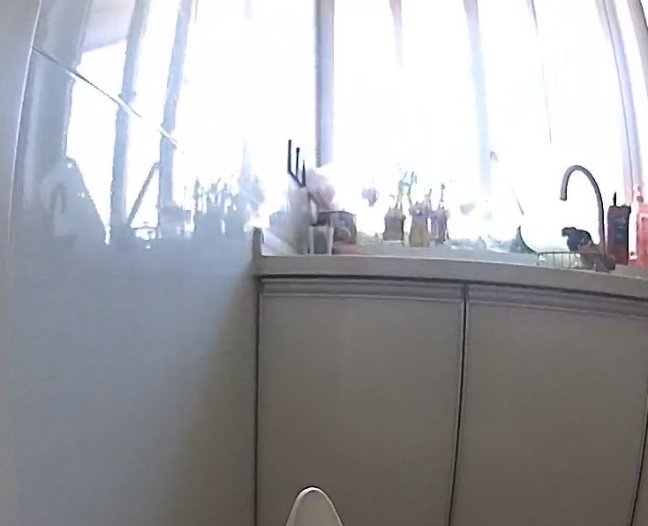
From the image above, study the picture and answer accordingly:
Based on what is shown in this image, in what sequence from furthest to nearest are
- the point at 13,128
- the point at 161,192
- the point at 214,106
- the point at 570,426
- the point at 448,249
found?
the point at 448,249, the point at 570,426, the point at 214,106, the point at 161,192, the point at 13,128

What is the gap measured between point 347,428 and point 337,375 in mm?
106

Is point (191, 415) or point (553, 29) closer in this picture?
point (191, 415)

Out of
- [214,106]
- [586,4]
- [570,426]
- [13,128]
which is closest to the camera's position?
[13,128]

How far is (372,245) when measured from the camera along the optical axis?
1.66 meters

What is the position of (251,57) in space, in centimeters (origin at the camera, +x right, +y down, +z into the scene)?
(-13.9, -43.6, 107.5)

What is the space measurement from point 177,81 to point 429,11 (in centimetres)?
145.5

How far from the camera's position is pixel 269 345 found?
1.07 m

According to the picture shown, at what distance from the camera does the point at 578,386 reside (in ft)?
3.18

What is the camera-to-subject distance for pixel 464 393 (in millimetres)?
1000

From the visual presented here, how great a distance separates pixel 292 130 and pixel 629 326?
978 millimetres

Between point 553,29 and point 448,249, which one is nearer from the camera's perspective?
point 448,249

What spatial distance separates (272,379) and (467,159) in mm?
1064

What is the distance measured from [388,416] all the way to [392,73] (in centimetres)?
126.9

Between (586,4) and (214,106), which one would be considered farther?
(586,4)

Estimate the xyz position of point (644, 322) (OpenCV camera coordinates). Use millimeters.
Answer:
(648, 76, 965)

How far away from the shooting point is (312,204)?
5.407 ft

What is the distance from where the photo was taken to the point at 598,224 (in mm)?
1399

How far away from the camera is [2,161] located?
0.22m

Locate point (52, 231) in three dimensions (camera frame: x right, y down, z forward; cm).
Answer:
(-23.7, -4.0, 44.4)

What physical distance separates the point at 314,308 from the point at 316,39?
1.21 meters

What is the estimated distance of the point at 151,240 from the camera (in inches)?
25.35

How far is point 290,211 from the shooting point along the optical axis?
1.39 metres
